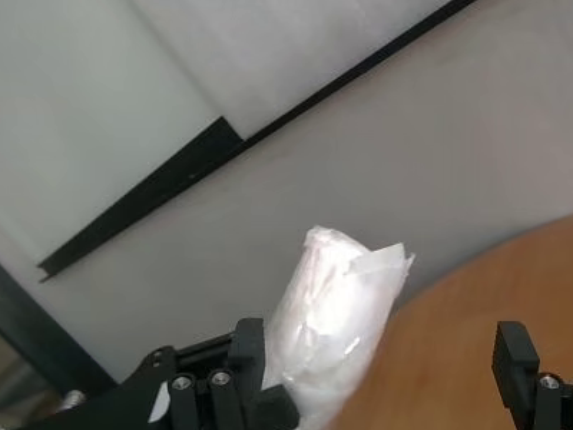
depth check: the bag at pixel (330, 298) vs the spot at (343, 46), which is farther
The spot at (343, 46)
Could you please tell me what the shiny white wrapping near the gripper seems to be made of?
Thin, translucent plastic
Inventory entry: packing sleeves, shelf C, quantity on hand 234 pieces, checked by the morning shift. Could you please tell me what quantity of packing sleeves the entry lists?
234 pieces
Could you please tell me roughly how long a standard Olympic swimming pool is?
50 metres
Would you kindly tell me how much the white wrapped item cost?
I'm afraid the photo can't tell me its price.
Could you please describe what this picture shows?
A close view from a gripper shows its black jaws, a white translucent wrapped item, a rounded orange-brown surface and a pale background crossed by a black strip.
